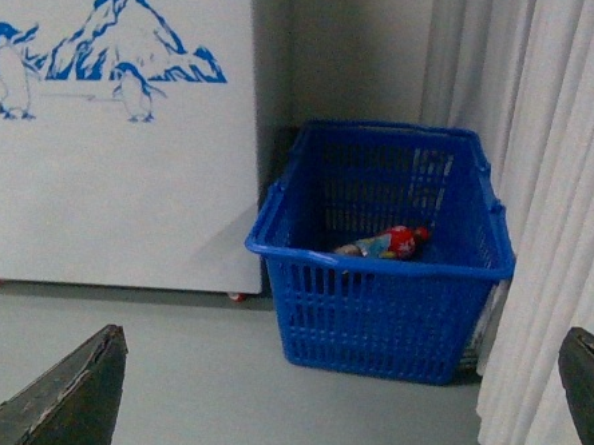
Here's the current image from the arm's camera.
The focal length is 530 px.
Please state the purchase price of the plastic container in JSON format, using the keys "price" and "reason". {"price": null, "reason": "The price cannot be determined from the photo."}
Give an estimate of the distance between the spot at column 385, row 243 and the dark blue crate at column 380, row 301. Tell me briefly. roughly 262 millimetres
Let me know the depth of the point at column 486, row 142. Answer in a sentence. The camera is 855 millimetres from the point at column 486, row 142.
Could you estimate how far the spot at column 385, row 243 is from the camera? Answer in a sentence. It's 989 millimetres away.
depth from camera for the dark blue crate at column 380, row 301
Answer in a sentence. It's about 741 millimetres away.
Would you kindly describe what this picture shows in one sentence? A blue plastic crate holding a colorful item with a red end stands on a grey floor between a white panel decorated with blue penguins and mountains and a white curtain, with dark gripper fingers visible at the lower edges.
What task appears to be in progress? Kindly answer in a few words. Possibly retrieving an item from a crate.
